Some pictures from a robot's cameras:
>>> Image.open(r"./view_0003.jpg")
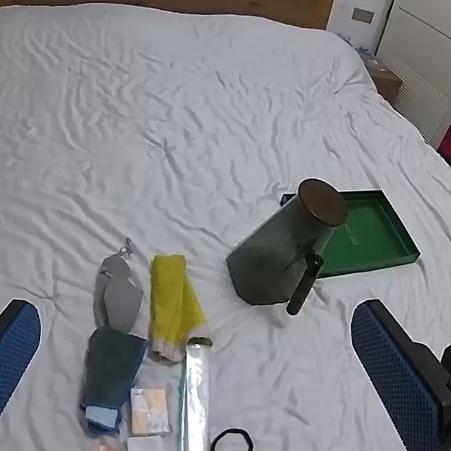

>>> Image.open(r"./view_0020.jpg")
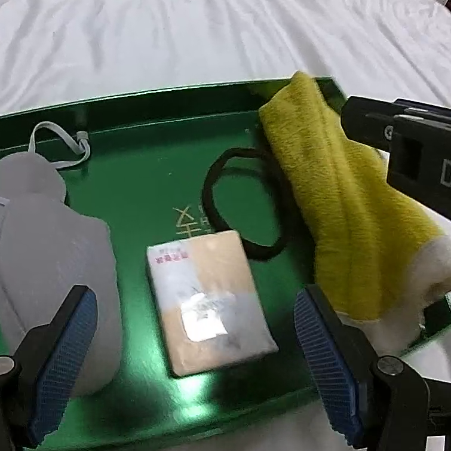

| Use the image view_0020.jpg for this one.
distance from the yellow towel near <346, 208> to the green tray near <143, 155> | 14.0 centimeters. |
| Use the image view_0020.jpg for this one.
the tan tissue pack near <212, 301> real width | 5.4 centimeters. |
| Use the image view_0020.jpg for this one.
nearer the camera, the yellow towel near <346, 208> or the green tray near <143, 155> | The yellow towel. |
